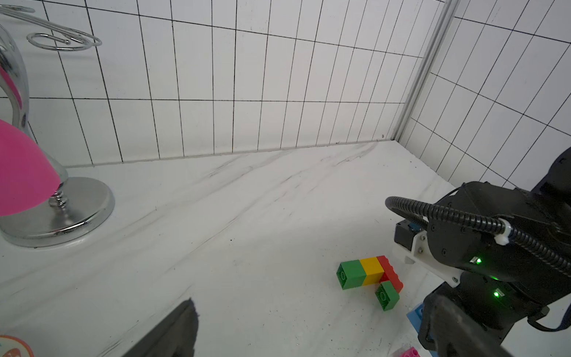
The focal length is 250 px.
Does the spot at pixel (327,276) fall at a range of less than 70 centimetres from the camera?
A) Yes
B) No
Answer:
A
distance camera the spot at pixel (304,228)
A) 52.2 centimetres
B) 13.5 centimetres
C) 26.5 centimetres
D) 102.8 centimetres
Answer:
A
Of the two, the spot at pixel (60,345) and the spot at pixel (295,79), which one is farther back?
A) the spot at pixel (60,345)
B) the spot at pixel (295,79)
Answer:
B
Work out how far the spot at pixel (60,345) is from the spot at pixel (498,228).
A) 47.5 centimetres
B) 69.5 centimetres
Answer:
A
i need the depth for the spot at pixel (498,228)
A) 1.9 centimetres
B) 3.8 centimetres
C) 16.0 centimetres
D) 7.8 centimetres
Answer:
C
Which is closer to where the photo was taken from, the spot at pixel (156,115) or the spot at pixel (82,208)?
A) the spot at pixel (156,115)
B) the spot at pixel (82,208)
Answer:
B
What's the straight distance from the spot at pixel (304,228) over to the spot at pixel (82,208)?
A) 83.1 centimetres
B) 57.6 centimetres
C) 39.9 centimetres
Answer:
C
